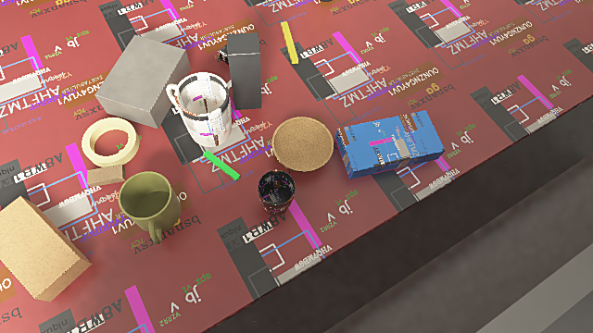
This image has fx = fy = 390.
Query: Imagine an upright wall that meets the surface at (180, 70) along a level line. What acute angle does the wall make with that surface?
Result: 1 degree
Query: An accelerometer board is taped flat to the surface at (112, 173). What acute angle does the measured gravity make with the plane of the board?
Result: 89 degrees
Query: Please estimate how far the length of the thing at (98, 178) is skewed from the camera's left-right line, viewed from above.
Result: 13 degrees
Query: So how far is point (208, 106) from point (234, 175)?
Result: 17cm
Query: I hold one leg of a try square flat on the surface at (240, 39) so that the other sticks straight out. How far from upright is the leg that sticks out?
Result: 0 degrees
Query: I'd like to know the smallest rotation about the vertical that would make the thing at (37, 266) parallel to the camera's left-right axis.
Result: 40 degrees
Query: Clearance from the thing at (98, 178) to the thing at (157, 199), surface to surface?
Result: 5cm
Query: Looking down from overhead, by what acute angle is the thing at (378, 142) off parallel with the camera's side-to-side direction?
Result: 15 degrees
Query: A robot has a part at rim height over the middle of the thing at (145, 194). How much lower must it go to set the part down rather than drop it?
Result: 8cm
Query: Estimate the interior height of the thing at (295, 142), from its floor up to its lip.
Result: 4cm
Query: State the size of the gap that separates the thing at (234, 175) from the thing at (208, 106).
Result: 1cm
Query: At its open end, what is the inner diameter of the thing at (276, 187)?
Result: 7cm
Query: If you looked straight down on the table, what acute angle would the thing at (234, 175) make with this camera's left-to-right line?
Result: 38 degrees
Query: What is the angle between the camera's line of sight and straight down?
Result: 25 degrees
